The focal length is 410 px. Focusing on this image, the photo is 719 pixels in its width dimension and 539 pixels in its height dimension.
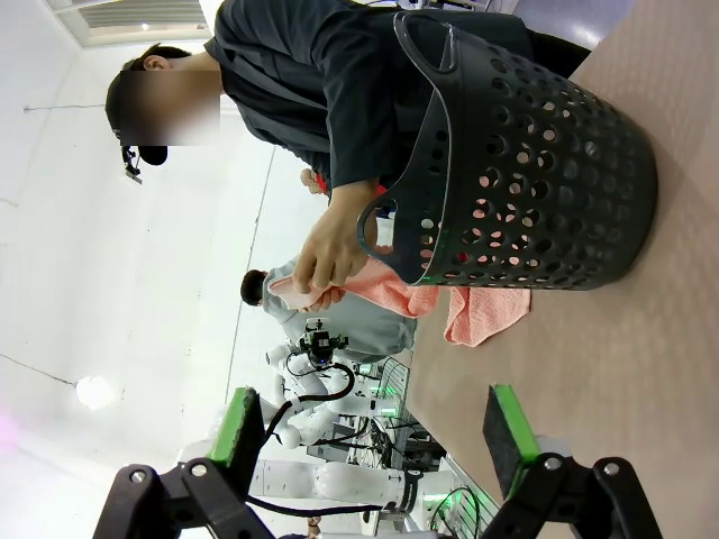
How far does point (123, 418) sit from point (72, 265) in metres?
1.98

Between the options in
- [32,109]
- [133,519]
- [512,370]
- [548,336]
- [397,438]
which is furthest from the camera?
[32,109]

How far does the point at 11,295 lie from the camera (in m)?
3.58

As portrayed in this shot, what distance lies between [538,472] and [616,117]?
0.33 m

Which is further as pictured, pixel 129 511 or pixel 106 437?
pixel 106 437

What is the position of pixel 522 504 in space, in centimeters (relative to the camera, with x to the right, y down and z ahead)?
(3.9, 5.4, 8.1)

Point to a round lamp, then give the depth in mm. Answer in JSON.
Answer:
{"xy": [96, 391], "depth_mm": 3119}

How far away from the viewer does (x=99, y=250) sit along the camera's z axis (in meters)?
4.28

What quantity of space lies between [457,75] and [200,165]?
4936 mm

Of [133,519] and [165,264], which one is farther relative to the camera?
[165,264]

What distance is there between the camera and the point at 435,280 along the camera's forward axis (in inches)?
13.04

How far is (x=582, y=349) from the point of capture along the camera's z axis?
386 millimetres

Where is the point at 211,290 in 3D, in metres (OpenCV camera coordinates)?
(-1.732, 0.152, 4.512)

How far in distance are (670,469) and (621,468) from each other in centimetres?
22.9

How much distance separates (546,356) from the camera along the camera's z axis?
462 millimetres

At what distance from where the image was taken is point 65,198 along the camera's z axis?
13.359ft

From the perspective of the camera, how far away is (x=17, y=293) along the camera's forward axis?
3.64 metres

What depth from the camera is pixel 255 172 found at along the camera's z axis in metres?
4.66
